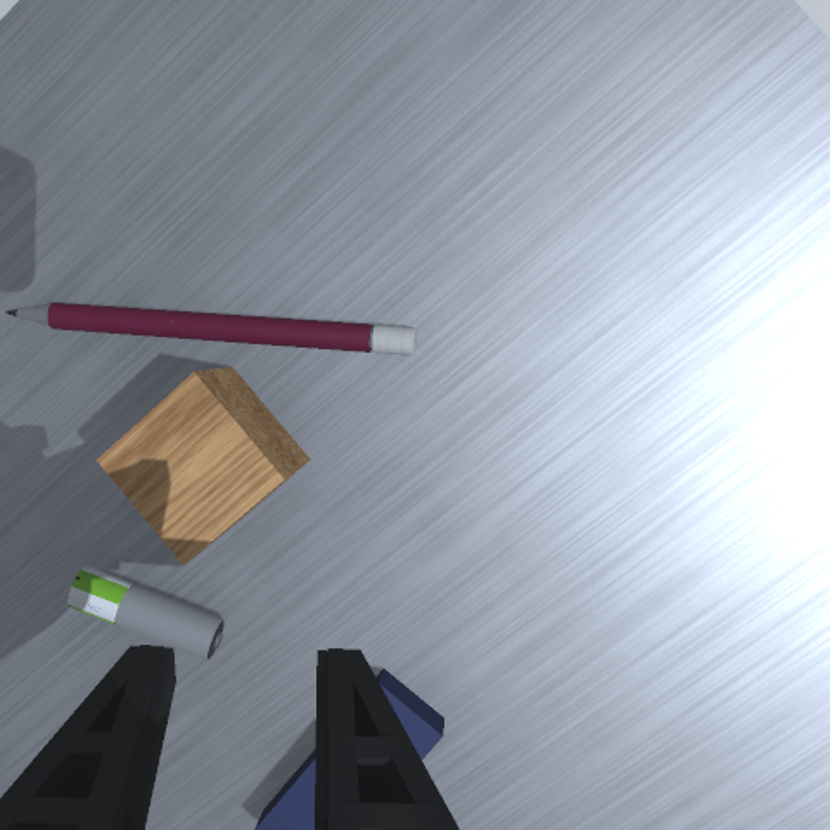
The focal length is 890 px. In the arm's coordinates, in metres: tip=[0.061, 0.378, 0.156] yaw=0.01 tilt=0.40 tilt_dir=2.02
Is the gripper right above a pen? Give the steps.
Pen: pixel (225, 327)
Where the gripper would land: (370, 488)
Error right in the image: about -0.046 m
Error up in the image: about 0.049 m
Image right, in the arm's axes = (cos(yaw), sin(yaw)) = (cos(0.01), sin(0.01)) = (1.000, 0.010)
Image up, in the arm's axes = (-sin(yaw), cos(yaw)) = (-0.010, 1.000)
Move = error right * image right + error up * image up = -0.046 * (1.000, 0.010) + 0.049 * (-0.010, 1.000) = (-0.046, 0.049) m
Target = tip + move = (0.061, 0.378) + (-0.046, 0.049) = (0.015, 0.427) m
Distance to move = sqrt((-0.046)^2 + 0.049^2) = 0.067 m
Lined up (within 0.02 m)? 0.067 >= 0.02, so no
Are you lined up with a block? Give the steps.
Block: pixel (203, 460)
Where the gripper would land: (370, 488)
Error right in the image: about -0.043 m
Error up in the image: about 0.012 m
Image right, in the arm's axes = (cos(yaw), sin(yaw)) = (cos(0.01), sin(0.01)) = (1.000, 0.010)
Image up, in the arm's axes = (-sin(yaw), cos(yaw)) = (-0.010, 1.000)
Move = error right * image right + error up * image up = -0.043 * (1.000, 0.010) + 0.012 * (-0.010, 1.000) = (-0.043, 0.012) m
Target = tip + move = (0.061, 0.378) + (-0.043, 0.012) = (0.018, 0.390) m
Distance to move = sqrt((-0.043)^2 + 0.012^2) = 0.045 m
Lined up (within 0.02 m)? 0.045 >= 0.02, so no
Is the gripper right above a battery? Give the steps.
Battery: pixel (146, 612)
Where the gripper would land: (370, 488)
Error right in the image: about -0.069 m
Error up in the image: about -0.041 m
Image right, in the arm's axes = (cos(yaw), sin(yaw)) = (cos(0.01), sin(0.01)) = (1.000, 0.010)
Image up, in the arm's axes = (-sin(yaw), cos(yaw)) = (-0.010, 1.000)
Move = error right * image right + error up * image up = -0.069 * (1.000, 0.010) + (-0.041) * (-0.010, 1.000) = (-0.069, -0.042) m
Target = tip + move = (0.061, 0.378) + (-0.069, -0.042) = (-0.008, 0.336) m
Distance to move = sqrt((-0.069)^2 + (-0.042)^2) = 0.081 m
Lined up (within 0.02 m)? 0.081 >= 0.02, so no
